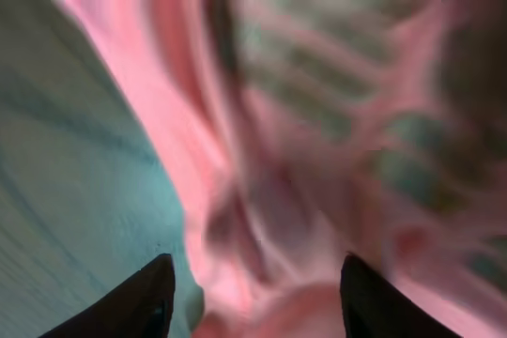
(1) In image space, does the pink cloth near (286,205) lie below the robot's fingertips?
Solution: no
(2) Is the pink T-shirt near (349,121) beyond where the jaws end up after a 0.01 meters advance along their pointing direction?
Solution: yes
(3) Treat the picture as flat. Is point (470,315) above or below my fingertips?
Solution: below
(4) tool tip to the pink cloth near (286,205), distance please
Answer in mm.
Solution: 29 millimeters
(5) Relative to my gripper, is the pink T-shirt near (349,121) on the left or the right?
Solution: right
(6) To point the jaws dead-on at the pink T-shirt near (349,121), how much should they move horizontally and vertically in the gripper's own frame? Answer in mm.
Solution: right by 30 millimeters, then up by 43 millimeters
